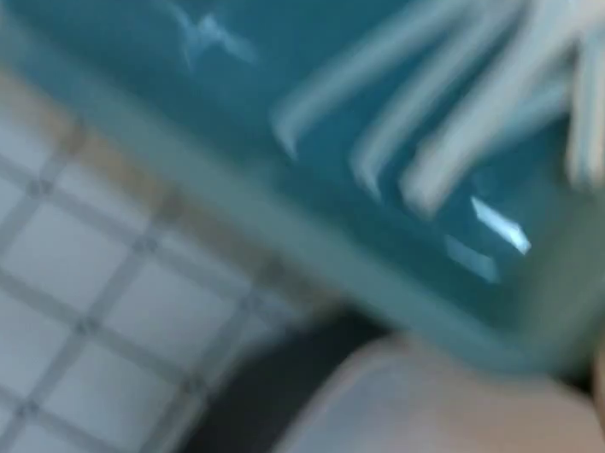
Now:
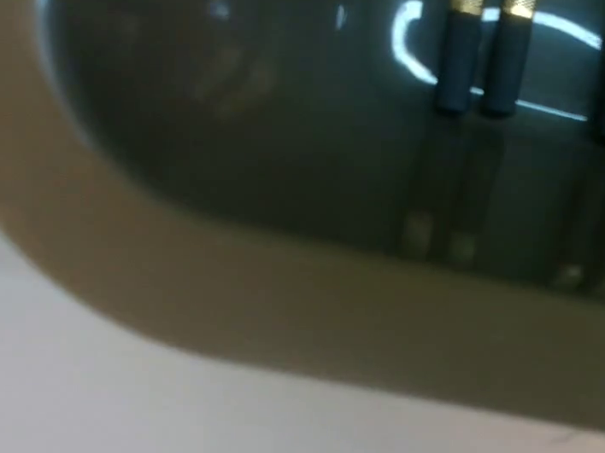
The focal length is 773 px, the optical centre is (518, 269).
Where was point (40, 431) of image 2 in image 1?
out of view
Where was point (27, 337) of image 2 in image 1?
out of view
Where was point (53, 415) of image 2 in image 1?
out of view
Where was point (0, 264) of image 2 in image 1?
out of view
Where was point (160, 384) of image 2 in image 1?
out of view
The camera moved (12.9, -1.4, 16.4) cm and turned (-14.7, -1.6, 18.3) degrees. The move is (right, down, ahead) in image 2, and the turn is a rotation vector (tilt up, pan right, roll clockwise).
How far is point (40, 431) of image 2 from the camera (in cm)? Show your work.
In image 1: out of view, so can't triangulate
Estimated depth ≈ 14.5 cm
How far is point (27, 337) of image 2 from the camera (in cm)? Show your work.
In image 1: out of view, so can't triangulate
Estimated depth ≈ 14.2 cm
